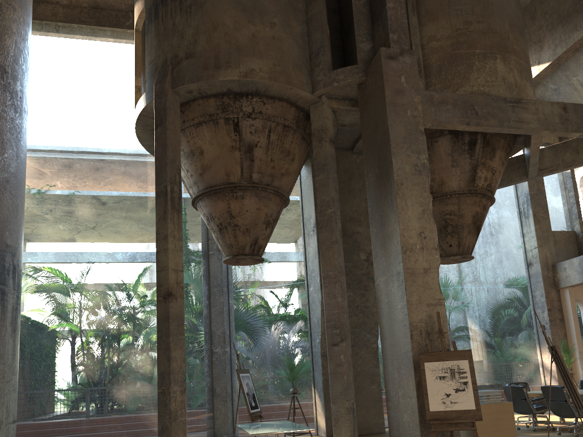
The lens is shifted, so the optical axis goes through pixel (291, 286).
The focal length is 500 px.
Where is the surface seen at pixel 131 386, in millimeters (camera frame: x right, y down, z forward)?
(-12024, 7503, 37538)

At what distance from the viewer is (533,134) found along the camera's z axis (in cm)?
977

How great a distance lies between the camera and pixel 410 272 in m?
7.45

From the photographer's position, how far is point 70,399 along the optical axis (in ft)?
137

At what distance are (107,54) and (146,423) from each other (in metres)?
24.8

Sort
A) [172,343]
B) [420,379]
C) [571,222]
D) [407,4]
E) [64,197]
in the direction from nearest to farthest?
[420,379]
[172,343]
[407,4]
[571,222]
[64,197]

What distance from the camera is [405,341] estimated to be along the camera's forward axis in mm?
7423

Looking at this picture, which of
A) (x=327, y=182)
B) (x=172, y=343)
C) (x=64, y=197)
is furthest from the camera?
(x=64, y=197)

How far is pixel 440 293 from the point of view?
749 cm

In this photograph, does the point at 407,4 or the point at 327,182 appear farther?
the point at 407,4

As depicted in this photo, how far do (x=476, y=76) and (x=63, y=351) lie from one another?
68.3 ft

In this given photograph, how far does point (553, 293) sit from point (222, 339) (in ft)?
30.7

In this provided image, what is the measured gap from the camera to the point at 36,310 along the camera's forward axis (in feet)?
131

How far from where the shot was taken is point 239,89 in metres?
8.78

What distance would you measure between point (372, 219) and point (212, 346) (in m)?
5.56

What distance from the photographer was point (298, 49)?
29.8 feet

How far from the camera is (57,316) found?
4233 centimetres

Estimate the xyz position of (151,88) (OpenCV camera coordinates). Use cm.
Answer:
(-252, -357, 903)

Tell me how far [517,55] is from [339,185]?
14.5 ft

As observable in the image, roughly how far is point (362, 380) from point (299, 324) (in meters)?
36.4

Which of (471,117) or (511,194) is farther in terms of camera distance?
(511,194)

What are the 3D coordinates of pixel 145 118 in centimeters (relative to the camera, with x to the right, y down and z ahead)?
(-279, -321, 954)

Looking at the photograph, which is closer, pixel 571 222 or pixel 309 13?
pixel 309 13
